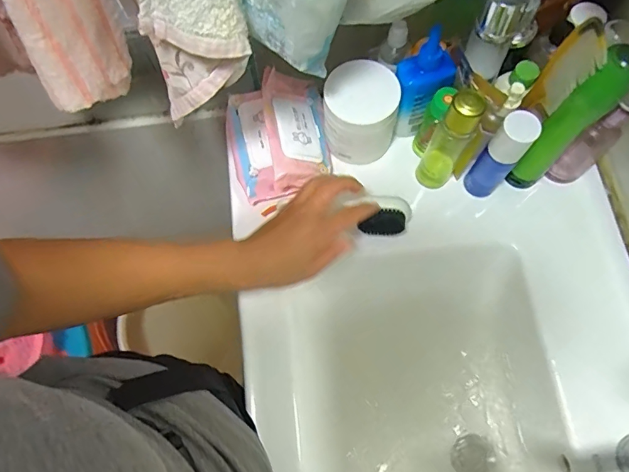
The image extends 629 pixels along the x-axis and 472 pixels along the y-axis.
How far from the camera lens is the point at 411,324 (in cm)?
62.4

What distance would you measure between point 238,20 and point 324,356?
419 mm

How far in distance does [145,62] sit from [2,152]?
0.274m

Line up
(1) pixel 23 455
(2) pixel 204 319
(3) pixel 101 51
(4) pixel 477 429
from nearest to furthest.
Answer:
(1) pixel 23 455
(3) pixel 101 51
(4) pixel 477 429
(2) pixel 204 319

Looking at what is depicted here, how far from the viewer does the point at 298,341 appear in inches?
23.03

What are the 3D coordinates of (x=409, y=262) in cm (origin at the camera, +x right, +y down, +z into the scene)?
(12.7, 3.5, 60.4)

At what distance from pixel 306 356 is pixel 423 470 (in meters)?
0.215

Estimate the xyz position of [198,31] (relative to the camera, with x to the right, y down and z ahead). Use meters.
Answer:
(-0.088, -0.155, 0.343)

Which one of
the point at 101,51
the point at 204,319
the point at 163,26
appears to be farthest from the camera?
the point at 204,319

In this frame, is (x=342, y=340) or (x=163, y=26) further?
(x=342, y=340)

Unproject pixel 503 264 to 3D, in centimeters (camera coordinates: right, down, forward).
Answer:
(24.8, 3.8, 59.3)

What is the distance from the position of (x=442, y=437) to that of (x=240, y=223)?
393mm

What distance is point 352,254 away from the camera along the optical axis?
58.9 cm

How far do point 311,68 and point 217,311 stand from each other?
2.622ft

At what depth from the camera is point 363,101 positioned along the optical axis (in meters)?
0.524

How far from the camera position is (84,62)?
15.02 inches

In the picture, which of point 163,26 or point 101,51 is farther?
point 101,51

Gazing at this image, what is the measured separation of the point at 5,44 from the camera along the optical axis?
42.3 centimetres

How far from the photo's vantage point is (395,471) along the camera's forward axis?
0.589m

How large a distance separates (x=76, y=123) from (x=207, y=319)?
60.9 centimetres

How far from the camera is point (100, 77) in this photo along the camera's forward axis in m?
0.406

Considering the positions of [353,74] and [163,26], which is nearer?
[163,26]

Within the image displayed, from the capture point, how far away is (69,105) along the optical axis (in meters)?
0.391
